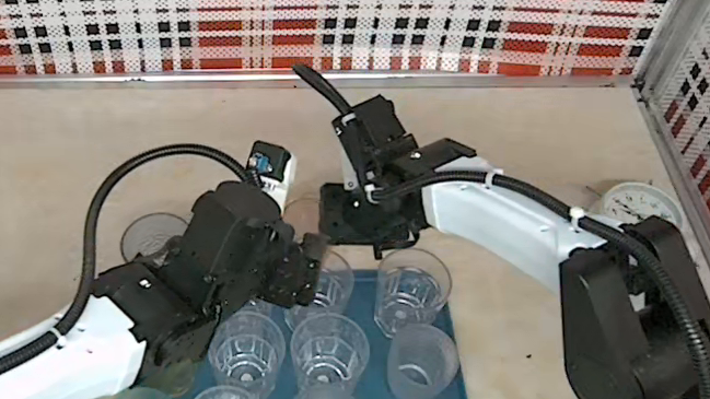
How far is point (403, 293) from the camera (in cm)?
96.9
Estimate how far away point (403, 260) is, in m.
0.93
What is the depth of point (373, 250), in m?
0.85
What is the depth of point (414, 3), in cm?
120.0
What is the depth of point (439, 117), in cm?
118.9
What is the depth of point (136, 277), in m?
0.62
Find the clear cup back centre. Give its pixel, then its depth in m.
(326, 355), 0.929 m
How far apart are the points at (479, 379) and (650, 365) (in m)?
0.39
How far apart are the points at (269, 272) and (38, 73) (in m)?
0.69
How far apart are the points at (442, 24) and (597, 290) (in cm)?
75.9
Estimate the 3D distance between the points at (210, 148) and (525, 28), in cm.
70.1
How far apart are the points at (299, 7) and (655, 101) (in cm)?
58.0
